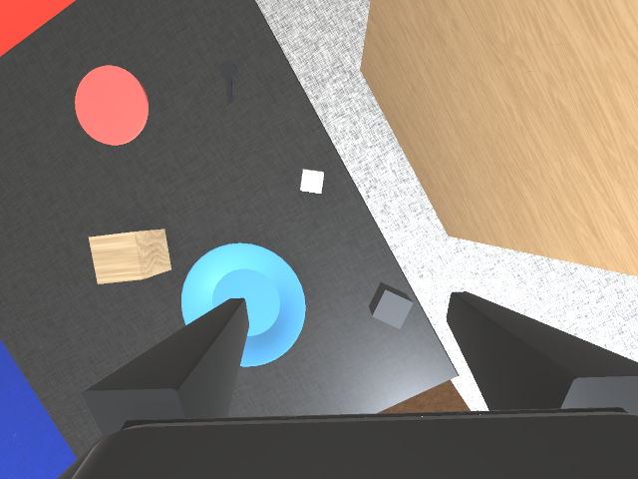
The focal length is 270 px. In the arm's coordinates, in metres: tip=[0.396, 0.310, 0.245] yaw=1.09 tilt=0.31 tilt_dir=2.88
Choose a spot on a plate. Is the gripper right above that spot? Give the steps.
Plate: at (260, 291)
Going straight down, the gripper lands at: (341, 241)
Gap right in the image ~ -0.115 m
Gap up in the image ~ -0.069 m
Image right, in the arm's axes = (cos(yaw), sin(yaw)) = (cos(1.09), sin(1.09)) = (0.462, 0.887)
Image up, in the arm's axes = (-sin(yaw), cos(yaw)) = (-0.887, 0.462)
Move = gap right * image right + gap up * image up = -0.115 * (0.462, 0.887) + (-0.069) * (-0.887, 0.462) = (0.008, -0.134) m
Target = tip + move = (0.396, 0.310) + (0.008, -0.134) = (0.404, 0.176) m
Length of the move = sqrt(0.008**2 + (-0.134)**2) = 0.134 m
Lined up (within 0.02 m)? 0.134 >= 0.02, so no
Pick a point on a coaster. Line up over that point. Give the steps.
Coaster: at (112, 105)
Going straight down, the gripper lands at: (341, 241)
Gap right in the image ~ -0.310 m
Gap up in the image ~ 0.195 m
Image right, in the arm's axes = (cos(yaw), sin(yaw)) = (cos(1.09), sin(1.09)) = (0.462, 0.887)
Image up, in the arm's axes = (-sin(yaw), cos(yaw)) = (-0.887, 0.462)
Move = gap right * image right + gap up * image up = -0.310 * (0.462, 0.887) + 0.195 * (-0.887, 0.462) = (-0.316, -0.185) m
Target = tip + move = (0.396, 0.310) + (-0.316, -0.185) = (0.080, 0.125) m
Length of the move = sqrt((-0.316)**2 + (-0.185)**2) = 0.366 m
Already lined up (within 0.02 m)? 0.366 >= 0.02, so no
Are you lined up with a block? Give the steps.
Block: at (312, 181)
Going straight down, the gripper lands at: (341, 241)
Gap right in the image ~ -0.034 m
Gap up in the image ~ 0.079 m
Image right, in the arm's axes = (cos(yaw), sin(yaw)) = (cos(1.09), sin(1.09)) = (0.462, 0.887)
Image up, in the arm's axes = (-sin(yaw), cos(yaw)) = (-0.887, 0.462)
Move = gap right * image right + gap up * image up = -0.034 * (0.462, 0.887) + 0.079 * (-0.887, 0.462) = (-0.086, 0.006) m
Target = tip + move = (0.396, 0.310) + (-0.086, 0.006) = (0.310, 0.316) m
Length of the move = sqrt((-0.086)**2 + 0.006**2) = 0.086 m
Lined up (within 0.02 m)? 0.086 >= 0.02, so no
